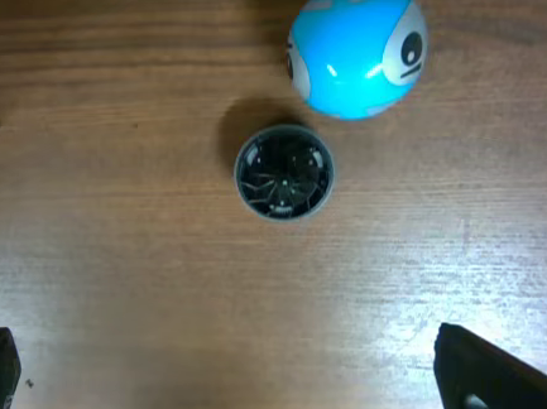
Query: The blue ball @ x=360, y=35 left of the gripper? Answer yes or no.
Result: no
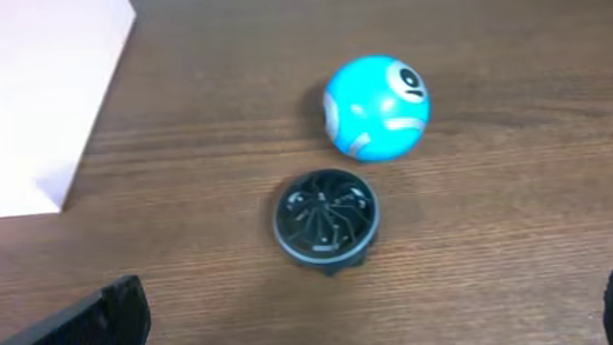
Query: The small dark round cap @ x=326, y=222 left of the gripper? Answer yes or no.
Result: yes
